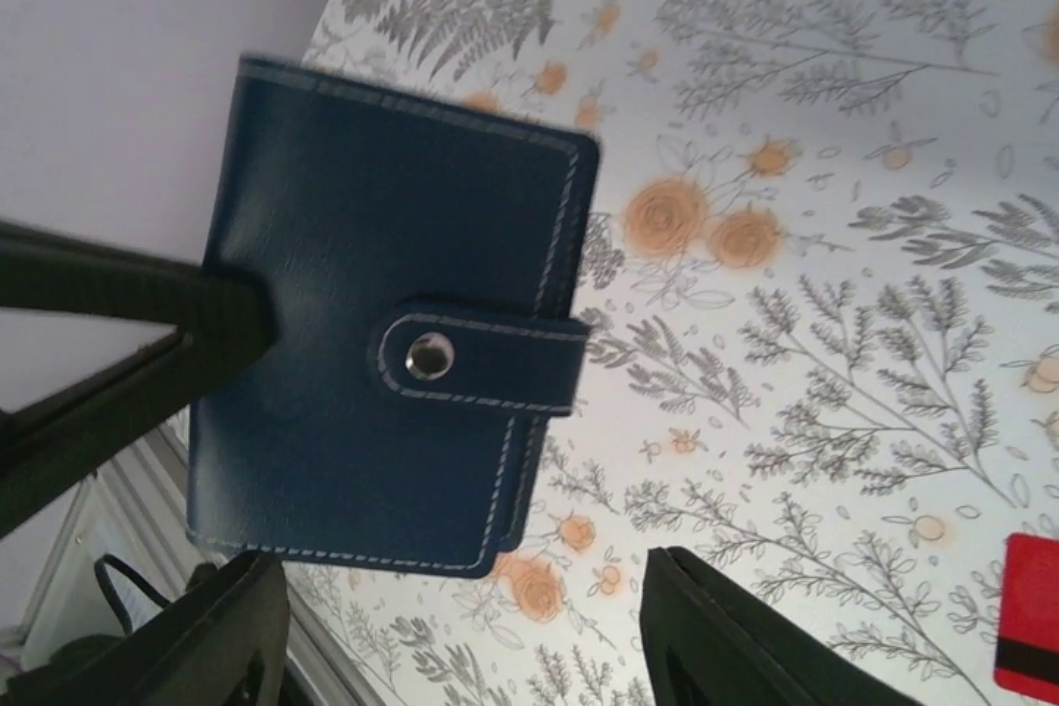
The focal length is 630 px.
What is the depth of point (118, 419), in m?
0.12
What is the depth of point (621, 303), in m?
0.32
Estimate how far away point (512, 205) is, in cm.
13.2
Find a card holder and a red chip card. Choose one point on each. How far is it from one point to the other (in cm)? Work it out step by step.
Card holder: at (402, 209), depth ≈ 12.9 cm
Red chip card: at (1039, 631), depth ≈ 21.4 cm
Offset in the image plane ≈ 24.3 cm
Depth offset = 21.4 − 12.9 = 8.5 cm
Straight-line distance = √(offset in the image plane² + depth offset²) = √(24.3² + 8.5²) = 25.7 cm
